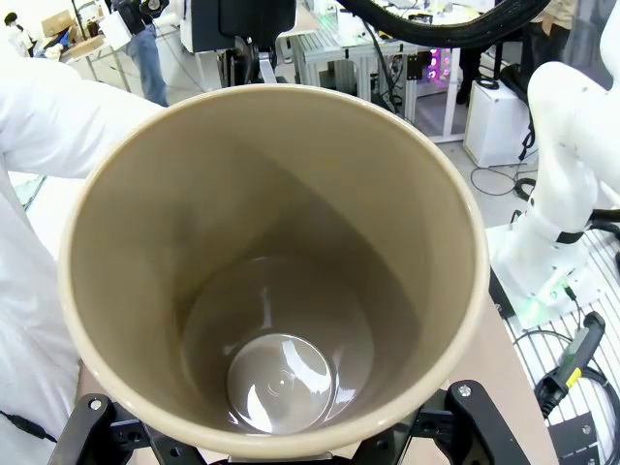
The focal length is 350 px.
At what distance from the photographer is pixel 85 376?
1.369 ft

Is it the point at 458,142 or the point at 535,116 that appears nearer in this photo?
the point at 535,116

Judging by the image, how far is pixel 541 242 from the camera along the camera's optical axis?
49.0 centimetres

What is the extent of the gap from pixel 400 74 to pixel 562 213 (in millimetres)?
1615

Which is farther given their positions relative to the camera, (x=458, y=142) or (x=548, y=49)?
(x=458, y=142)

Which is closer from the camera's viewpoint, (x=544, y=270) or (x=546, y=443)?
(x=546, y=443)

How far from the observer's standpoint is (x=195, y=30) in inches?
8.57

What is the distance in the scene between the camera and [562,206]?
426mm

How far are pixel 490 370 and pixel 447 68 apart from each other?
2.843 meters

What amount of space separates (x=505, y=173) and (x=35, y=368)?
2294 millimetres

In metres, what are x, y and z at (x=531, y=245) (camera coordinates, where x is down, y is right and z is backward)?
(0.009, 0.391, -0.514)

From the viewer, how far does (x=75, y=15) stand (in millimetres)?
2500

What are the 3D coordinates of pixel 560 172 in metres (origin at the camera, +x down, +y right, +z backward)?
(-0.098, 0.378, -0.412)

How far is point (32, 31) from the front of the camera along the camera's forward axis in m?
2.512

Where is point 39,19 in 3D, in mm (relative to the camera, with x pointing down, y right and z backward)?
(-2370, -2836, -2436)

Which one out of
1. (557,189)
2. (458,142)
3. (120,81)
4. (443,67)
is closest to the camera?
(557,189)

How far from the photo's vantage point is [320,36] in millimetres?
1844

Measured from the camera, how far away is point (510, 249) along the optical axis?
586 millimetres

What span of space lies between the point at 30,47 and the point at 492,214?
4.595 m

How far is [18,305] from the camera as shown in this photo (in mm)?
323

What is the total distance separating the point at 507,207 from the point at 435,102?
1.201m

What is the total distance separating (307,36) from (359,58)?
42.5 centimetres

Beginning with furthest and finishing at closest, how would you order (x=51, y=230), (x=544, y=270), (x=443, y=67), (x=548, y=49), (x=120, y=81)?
(x=120, y=81) > (x=443, y=67) > (x=548, y=49) > (x=51, y=230) > (x=544, y=270)
